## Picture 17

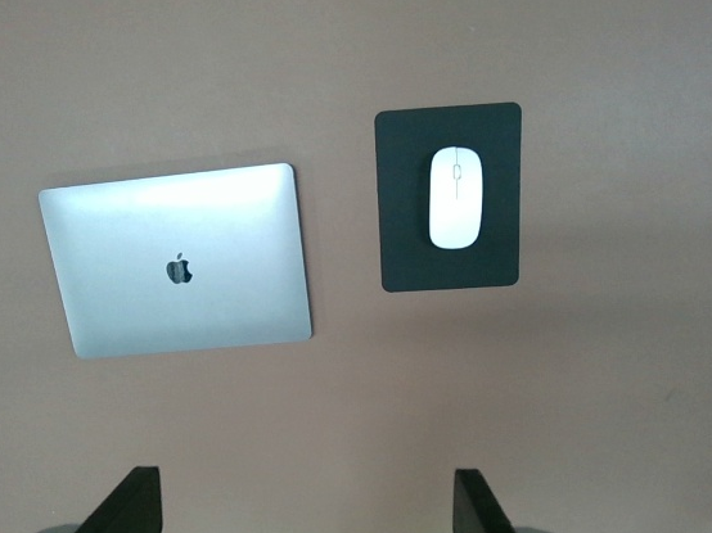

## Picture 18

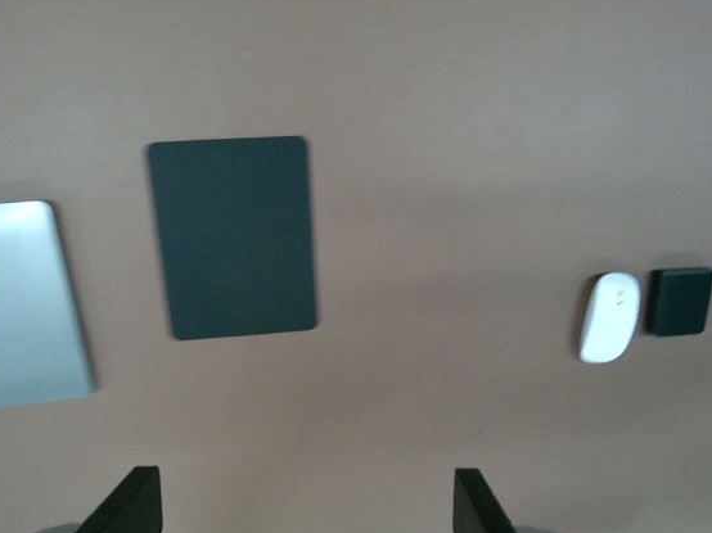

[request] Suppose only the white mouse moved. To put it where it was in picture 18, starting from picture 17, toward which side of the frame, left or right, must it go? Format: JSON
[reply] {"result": "right"}
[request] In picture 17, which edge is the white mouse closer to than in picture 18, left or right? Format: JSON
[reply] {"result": "left"}
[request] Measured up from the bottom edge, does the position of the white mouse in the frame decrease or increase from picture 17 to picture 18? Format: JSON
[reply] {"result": "decrease"}
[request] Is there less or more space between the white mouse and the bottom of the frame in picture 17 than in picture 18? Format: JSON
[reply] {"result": "more"}
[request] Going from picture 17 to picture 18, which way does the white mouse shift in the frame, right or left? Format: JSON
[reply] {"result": "right"}
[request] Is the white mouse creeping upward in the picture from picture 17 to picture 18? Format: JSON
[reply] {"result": "no"}
